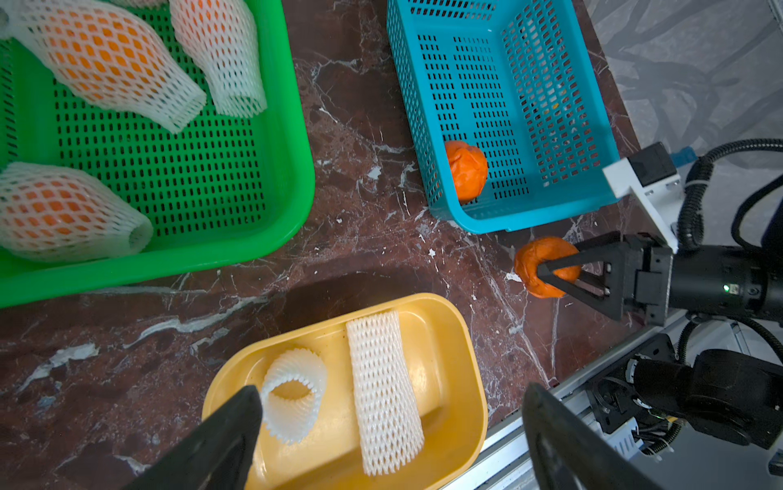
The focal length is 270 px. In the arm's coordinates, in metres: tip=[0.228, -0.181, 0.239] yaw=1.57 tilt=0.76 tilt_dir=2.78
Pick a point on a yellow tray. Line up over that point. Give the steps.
Yellow tray: at (319, 463)
Spot straight below the gripper: (325, 340)
Error right in the picture ≈ 0.001 m
Error up in the picture ≈ -0.113 m
Picture right, in the arm's axes = (cos(yaw), sin(yaw)) = (cos(1.57), sin(1.57)) = (0.001, 1.000)
Picture up, in the arm's axes = (-sin(yaw), cos(yaw)) = (-1.000, 0.001)
Move = error right × picture right + error up × picture up = 0.001 × (0.001, 1.000) + (-0.113) × (-1.000, 0.001) = (0.113, 0.001) m
Goal = tip + move = (0.228, -0.181) + (0.113, 0.001) = (0.341, -0.180) m
Distance to move = √(0.113² + 0.001²) = 0.113 m
Lined up before moving (within 0.02 m)? 0.113 ≥ 0.02, so no
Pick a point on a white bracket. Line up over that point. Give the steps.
White bracket: at (662, 198)
Spot straight below the gripper: (325, 340)
Error right in the picture ≈ 0.274 m
Error up in the picture ≈ 0.121 m
Picture right, in the arm's axes = (cos(yaw), sin(yaw)) = (cos(1.57), sin(1.57)) = (0.001, 1.000)
Picture up, in the arm's axes = (-sin(yaw), cos(yaw)) = (-1.000, 0.001)
Move = error right × picture right + error up × picture up = 0.274 × (0.001, 1.000) + 0.121 × (-1.000, 0.001) = (-0.121, 0.274) m
Goal = tip + move = (0.228, -0.181) + (-0.121, 0.274) = (0.107, 0.093) m
Distance to move = √((-0.121)² + 0.274²) = 0.300 m
Lined up before moving (within 0.02 m)? 0.300 ≥ 0.02, so no
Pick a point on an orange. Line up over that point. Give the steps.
Orange: at (469, 165)
Spot straight below the gripper: (325, 340)
Error right in the picture ≈ 0.145 m
Error up in the picture ≈ 0.181 m
Picture right, in the arm's axes = (cos(yaw), sin(yaw)) = (cos(1.57), sin(1.57)) = (0.001, 1.000)
Picture up, in the arm's axes = (-sin(yaw), cos(yaw)) = (-1.000, 0.001)
Move = error right × picture right + error up × picture up = 0.145 × (0.001, 1.000) + 0.181 × (-1.000, 0.001) = (-0.181, 0.145) m
Goal = tip + move = (0.228, -0.181) + (-0.181, 0.145) = (0.047, -0.036) m
Distance to move = √((-0.181)² + 0.145²) = 0.232 m
Lined up before moving (within 0.02 m)? 0.232 ≥ 0.02, so no
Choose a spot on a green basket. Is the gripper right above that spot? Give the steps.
Green basket: at (221, 182)
Spot straight below the gripper: (325, 340)
Error right in the picture ≈ -0.117 m
Error up in the picture ≈ 0.155 m
Picture right, in the arm's axes = (cos(yaw), sin(yaw)) = (cos(1.57), sin(1.57)) = (0.001, 1.000)
Picture up, in the arm's axes = (-sin(yaw), cos(yaw)) = (-1.000, 0.001)
Move = error right × picture right + error up × picture up = -0.117 × (0.001, 1.000) + 0.155 × (-1.000, 0.001) = (-0.155, -0.117) m
Goal = tip + move = (0.228, -0.181) + (-0.155, -0.117) = (0.073, -0.298) m
Distance to move = √((-0.155)² + (-0.117)²) = 0.194 m
Lined up (within 0.02 m)? 0.194 ≥ 0.02, so no
